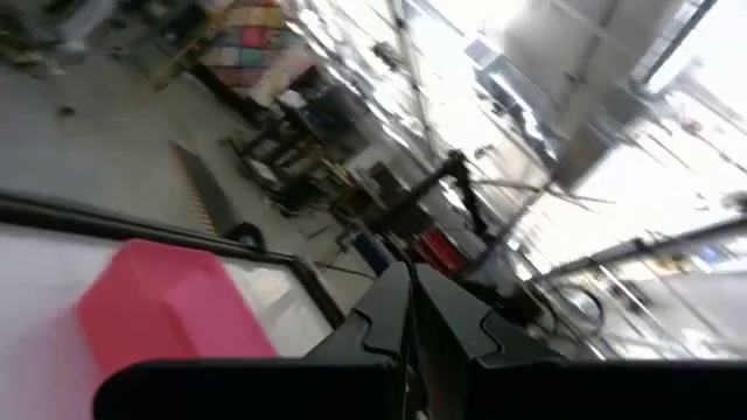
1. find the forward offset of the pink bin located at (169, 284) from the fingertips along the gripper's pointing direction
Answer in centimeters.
Approximately 23.9 centimeters.
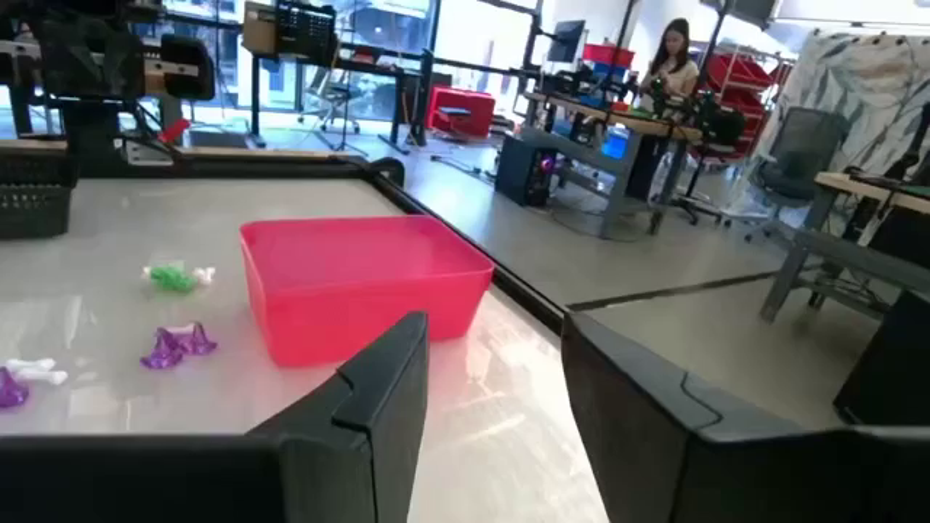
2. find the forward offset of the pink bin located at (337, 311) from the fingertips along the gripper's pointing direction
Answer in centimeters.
Approximately 19.2 centimeters.
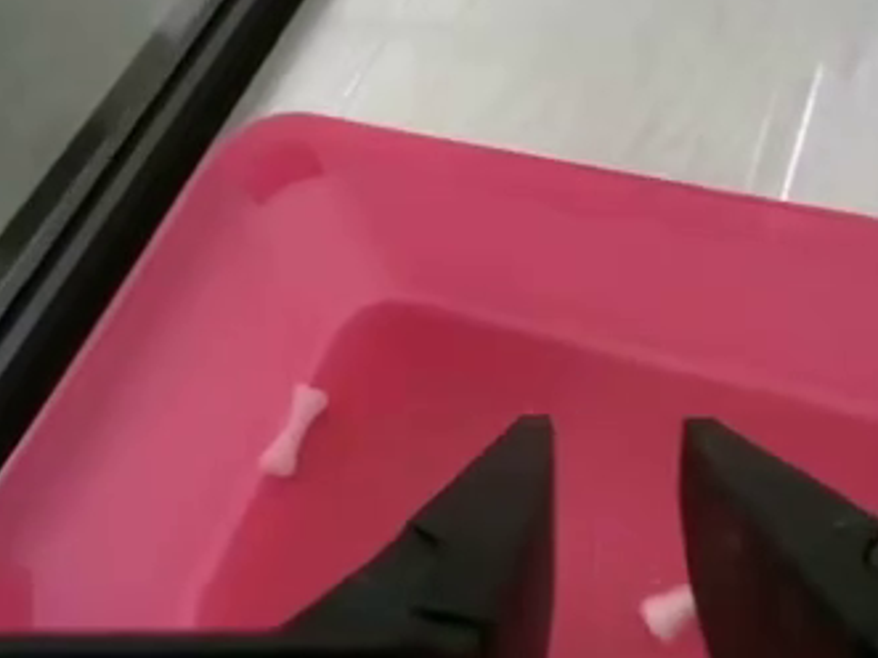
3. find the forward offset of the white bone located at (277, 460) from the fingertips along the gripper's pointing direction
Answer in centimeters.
Approximately 9.9 centimeters.
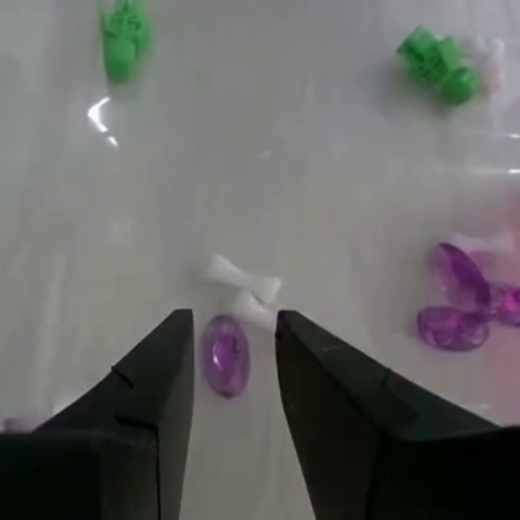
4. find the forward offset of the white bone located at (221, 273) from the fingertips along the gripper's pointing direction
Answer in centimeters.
Approximately 4.3 centimeters.
